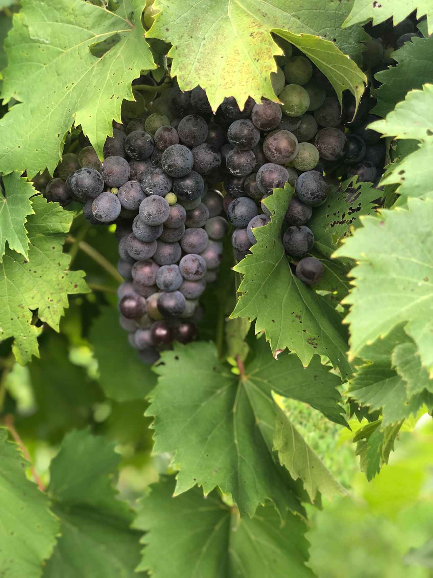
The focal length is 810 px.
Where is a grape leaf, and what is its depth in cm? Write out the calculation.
Pixel: (232, 420)
Endpoints: (154, 422), (343, 418)
Span in pixels = sqrt((343 - 154)^2 + (422 - 418)^2) = 189 px
True span ≈ 9.8 cm
Depth = focal length * true span / span in pixels = 810 * 9.8 / 189 = 42.0 cm
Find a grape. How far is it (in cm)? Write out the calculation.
Pixel: (312, 188)
Endpoints: (309, 170), (314, 206)
Span in pixels = sqrt((314 - 309)^2 + (206 - 170)^2) = 36 px
True span ≈ 1.6 cm
Depth = focal length * true span / span in pixels = 810 * 1.6 / 36 = 36.0 cm
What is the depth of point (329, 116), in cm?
37.2
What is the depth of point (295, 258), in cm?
38.2
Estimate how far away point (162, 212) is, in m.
0.377
